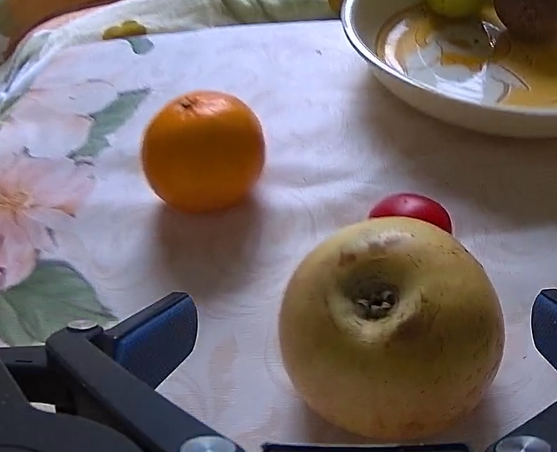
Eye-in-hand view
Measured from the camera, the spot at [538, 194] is 22.8 centimetres away.
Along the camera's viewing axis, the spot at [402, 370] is 13.6 centimetres out.
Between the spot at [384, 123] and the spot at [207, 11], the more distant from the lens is the spot at [207, 11].
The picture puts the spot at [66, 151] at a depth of 29.7 centimetres.
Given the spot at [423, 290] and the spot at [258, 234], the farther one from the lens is the spot at [258, 234].
